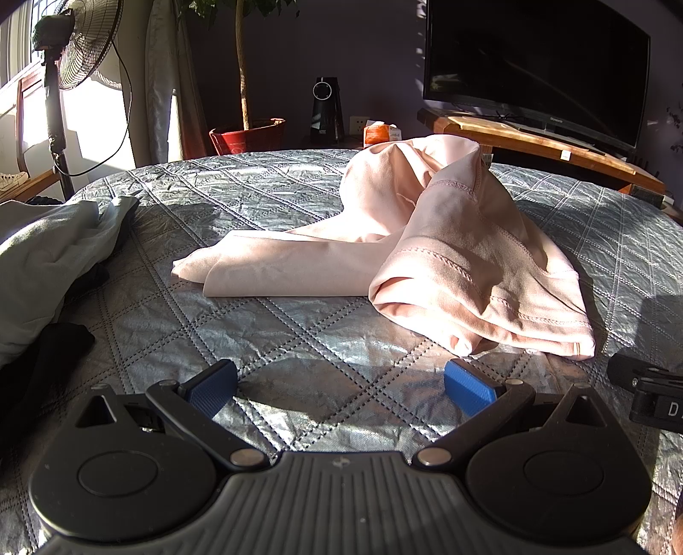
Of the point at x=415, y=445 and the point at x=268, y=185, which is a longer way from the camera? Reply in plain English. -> The point at x=268, y=185, by depth.
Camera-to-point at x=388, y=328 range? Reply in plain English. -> About 17.9 cm from the camera.
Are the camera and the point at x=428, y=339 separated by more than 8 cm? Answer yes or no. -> yes
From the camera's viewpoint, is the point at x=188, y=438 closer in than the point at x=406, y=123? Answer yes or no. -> yes
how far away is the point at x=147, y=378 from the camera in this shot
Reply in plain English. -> Estimated at 14.8 cm.
